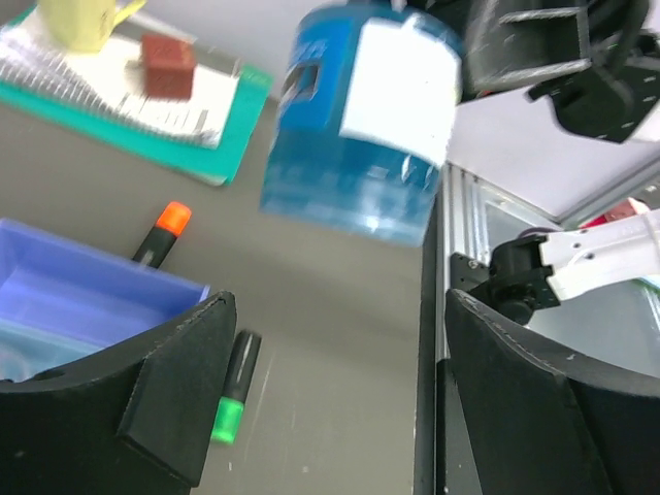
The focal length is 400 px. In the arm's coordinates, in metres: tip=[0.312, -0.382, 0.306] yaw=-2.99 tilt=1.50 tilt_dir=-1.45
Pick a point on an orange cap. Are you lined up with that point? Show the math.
Orange cap: at (175, 217)
Going straight down, the gripper lands at: (215, 437)
Gap right in the picture ≈ -0.085 m
Gap up in the picture ≈ 0.210 m
Picture right, in the arm's axes = (cos(yaw), sin(yaw)) = (cos(-2.99), sin(-2.99)) = (-0.989, -0.151)
Picture up, in the arm's axes = (-sin(yaw), cos(yaw)) = (0.151, -0.989)
Move = gap right · picture right + gap up · picture up = -0.085 · (-0.989, -0.151) + 0.210 · (0.151, -0.989) = (0.116, -0.195) m
Target = tip + move = (0.312, -0.382) + (0.116, -0.195) = (0.428, -0.577) m
Length of the move = √(0.116² + (-0.195)²) = 0.227 m
Lined up (within 0.02 m)? 0.227 ≥ 0.02, so no
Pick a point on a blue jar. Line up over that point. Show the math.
Blue jar: at (372, 92)
Going straight down, the gripper lands at: (215, 437)
Gap right in the picture ≈ -0.015 m (as if seen from straight overhead; perspective puts the point's pixel right of the landing spot)
Gap up in the picture ≈ 0.037 m
Picture right, in the arm's axes = (cos(yaw), sin(yaw)) = (cos(-2.99), sin(-2.99)) = (-0.989, -0.151)
Picture up, in the arm's axes = (-sin(yaw), cos(yaw)) = (0.151, -0.989)
Move = gap right · picture right + gap up · picture up = -0.015 · (-0.989, -0.151) + 0.037 · (0.151, -0.989) = (0.020, -0.034) m
Target = tip + move = (0.312, -0.382) + (0.020, -0.034) = (0.332, -0.416) m
Length of the move = √(0.020² + (-0.034)²) = 0.039 m
Lined up already (within 0.02 m)? 0.039 ≥ 0.02, so no
